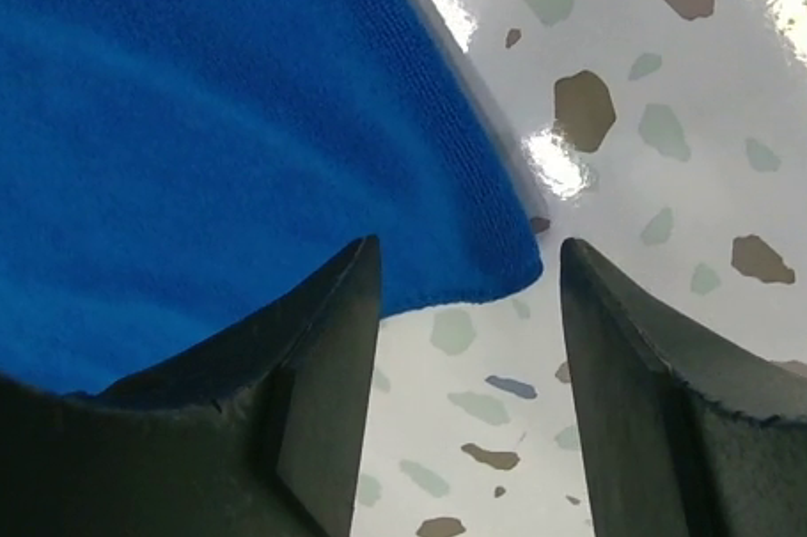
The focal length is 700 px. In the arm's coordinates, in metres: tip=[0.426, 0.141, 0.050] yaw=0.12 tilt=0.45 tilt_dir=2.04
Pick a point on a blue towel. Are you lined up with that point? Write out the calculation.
Blue towel: pixel (174, 85)
Spot straight below the gripper: (491, 183)
Gap right in the picture ≈ -0.085 m
Gap up in the picture ≈ 0.021 m
Picture right, in the arm's axes = (cos(yaw), sin(yaw)) = (cos(0.12), sin(0.12)) = (0.993, 0.120)
Picture up, in the arm's axes = (-sin(yaw), cos(yaw)) = (-0.120, 0.993)
Move = gap right × picture right + gap up × picture up = -0.085 × (0.993, 0.120) + 0.021 × (-0.120, 0.993) = (-0.087, 0.011) m
Goal = tip + move = (0.426, 0.141) + (-0.087, 0.011) = (0.339, 0.152) m
Distance to move = √((-0.087)² + 0.011²) = 0.088 m
Lined up (within 0.02 m)? 0.088 ≥ 0.02, so no
